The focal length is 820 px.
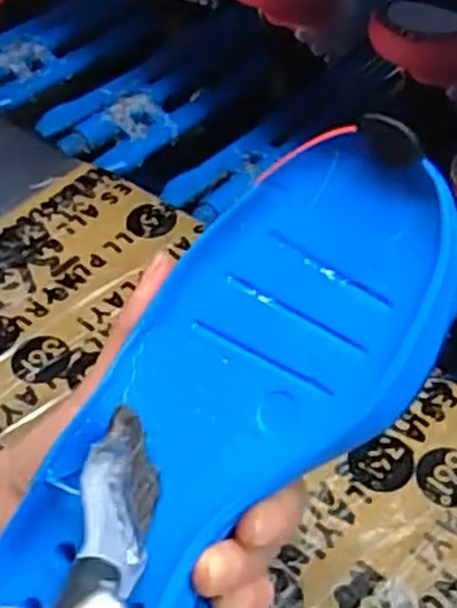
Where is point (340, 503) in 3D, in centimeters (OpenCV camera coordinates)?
(5.6, 10.0, 41.3)

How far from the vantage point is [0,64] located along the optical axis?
0.728 m

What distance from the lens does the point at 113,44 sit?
30.47 inches

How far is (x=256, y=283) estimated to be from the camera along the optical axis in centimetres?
29.0

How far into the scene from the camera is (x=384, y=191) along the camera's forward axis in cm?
26.9

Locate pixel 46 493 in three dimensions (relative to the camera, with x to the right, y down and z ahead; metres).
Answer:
(-0.062, 0.064, 0.277)

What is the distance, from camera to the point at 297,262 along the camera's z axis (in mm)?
285

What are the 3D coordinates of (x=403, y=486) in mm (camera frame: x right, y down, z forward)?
(89, 93, 420)

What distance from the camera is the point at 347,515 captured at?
40.9 cm

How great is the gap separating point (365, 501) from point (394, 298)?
182 millimetres

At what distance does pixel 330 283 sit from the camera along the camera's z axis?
0.909ft

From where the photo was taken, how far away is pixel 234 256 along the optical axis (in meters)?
0.294

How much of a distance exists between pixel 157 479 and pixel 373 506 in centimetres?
17.7

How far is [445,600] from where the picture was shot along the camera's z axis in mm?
380

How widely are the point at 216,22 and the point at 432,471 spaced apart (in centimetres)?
52.4
